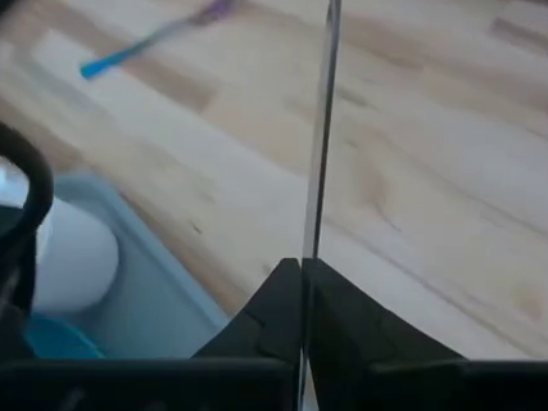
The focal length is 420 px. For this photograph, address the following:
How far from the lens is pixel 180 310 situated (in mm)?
318

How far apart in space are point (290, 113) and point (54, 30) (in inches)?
13.40

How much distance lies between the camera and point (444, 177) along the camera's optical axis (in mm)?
303

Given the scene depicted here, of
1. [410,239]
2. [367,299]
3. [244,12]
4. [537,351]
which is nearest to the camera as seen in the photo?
[367,299]

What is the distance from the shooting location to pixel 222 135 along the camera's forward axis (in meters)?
0.369

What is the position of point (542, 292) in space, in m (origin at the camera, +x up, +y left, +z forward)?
(-0.053, -0.165, 0.261)

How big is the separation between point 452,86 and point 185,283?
0.837ft

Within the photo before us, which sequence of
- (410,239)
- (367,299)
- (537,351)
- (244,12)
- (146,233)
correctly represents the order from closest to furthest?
(367,299)
(537,351)
(410,239)
(146,233)
(244,12)

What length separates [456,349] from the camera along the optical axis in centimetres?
26.3

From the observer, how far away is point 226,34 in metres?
0.413

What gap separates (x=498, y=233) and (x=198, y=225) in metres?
0.220

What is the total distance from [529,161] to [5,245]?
313 mm

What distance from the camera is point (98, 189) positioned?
36.3 cm

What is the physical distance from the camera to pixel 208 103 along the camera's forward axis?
1.270 feet

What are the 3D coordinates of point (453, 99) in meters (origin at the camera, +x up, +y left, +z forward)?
(0.081, -0.137, 0.322)

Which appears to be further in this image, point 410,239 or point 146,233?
point 146,233

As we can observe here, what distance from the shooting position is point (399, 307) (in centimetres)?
28.0

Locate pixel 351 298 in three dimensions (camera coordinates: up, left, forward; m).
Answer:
(-0.018, -0.015, 0.081)

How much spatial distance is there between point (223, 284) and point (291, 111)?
156 mm

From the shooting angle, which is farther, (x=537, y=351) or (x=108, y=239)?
(x=108, y=239)

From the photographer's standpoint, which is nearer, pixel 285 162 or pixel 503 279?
pixel 503 279

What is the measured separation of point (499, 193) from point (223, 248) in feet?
0.664

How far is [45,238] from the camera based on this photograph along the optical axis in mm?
266
